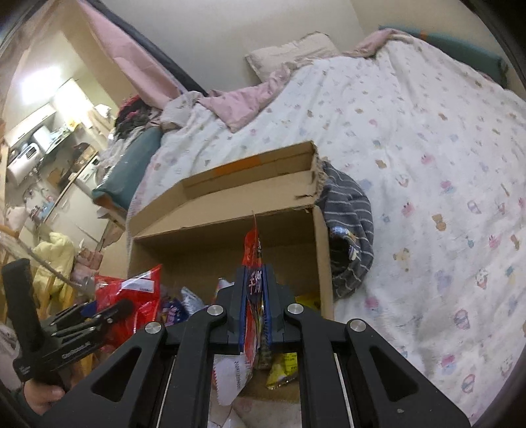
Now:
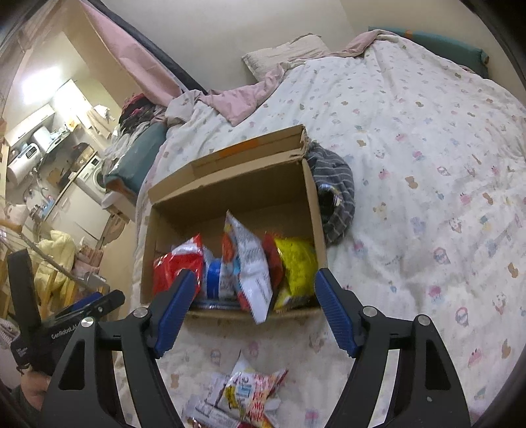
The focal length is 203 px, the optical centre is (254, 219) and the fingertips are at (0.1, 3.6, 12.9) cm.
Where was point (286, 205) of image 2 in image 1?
[292, 247]
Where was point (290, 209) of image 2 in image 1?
[297, 253]
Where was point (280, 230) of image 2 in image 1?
[282, 277]
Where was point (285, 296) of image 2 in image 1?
[280, 373]
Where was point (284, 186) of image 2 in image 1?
[291, 229]
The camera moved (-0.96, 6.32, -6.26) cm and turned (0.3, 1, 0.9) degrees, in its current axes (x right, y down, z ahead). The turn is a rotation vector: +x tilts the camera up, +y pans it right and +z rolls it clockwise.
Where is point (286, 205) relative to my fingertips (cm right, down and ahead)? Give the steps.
In image 1: (292, 247)
Lens distortion: small
Corrected for the turn = (292, 247) rotated by (-0.3, -1, -0.9) degrees = (289, 247)
Parallax in y = 247 − 205 = 42 px
Pixels from centre = 247 − 219 = 28 px
Depth = (focal length × move down − pixels from centre × move ahead) ÷ parallax = (203 × 6.32 − 28 × (-6.26)) ÷ 42 = (1282.96 − (-175.28)) ÷ 42 = 1458.24 ÷ 42 = 34.7 cm
Right of the camera = (x − centre x) × depth ÷ focal length = (286 − 254) × 34.7 ÷ 203 = 5.5 cm
Down from the camera = (y − centre y) × depth ÷ focal length = (205 − 219) × 34.7 ÷ 203 = -2.4 cm
Offset = (right, down, depth) − fingertips = (5.5, -2.4, 34.7) − (0.1, 3.6, 12.9) = (5.4, -6.0, 21.8) cm
Is that point where the fingertips would close? no
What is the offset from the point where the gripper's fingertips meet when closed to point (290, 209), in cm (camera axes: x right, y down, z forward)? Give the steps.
In image 1: (297, 253)
Lens distortion: small
Corrected for the turn = (297, 253) rotated by (-0.3, -1, -0.9) degrees = (294, 253)
Parallax in y = 253 − 209 = 44 px
Pixels from centre = 253 − 219 = 34 px
Depth = (focal length × move down − pixels from centre × move ahead) ÷ parallax = (203 × 6.32 − 34 × (-6.26)) ÷ 44 = (1282.96 − (-212.84)) ÷ 44 = 1495.8 ÷ 44 = 34.0 cm
Right of the camera = (x − centre x) × depth ÷ focal length = (290 − 254) × 34.0 ÷ 203 = 6.0 cm
Down from the camera = (y − centre y) × depth ÷ focal length = (209 − 219) × 34.0 ÷ 203 = -1.7 cm
Offset = (right, down, depth) − fingertips = (6.0, -1.7, 34.0) − (0.1, 3.6, 12.9) = (5.9, -5.3, 21.1) cm
Is that point where the fingertips would close? no
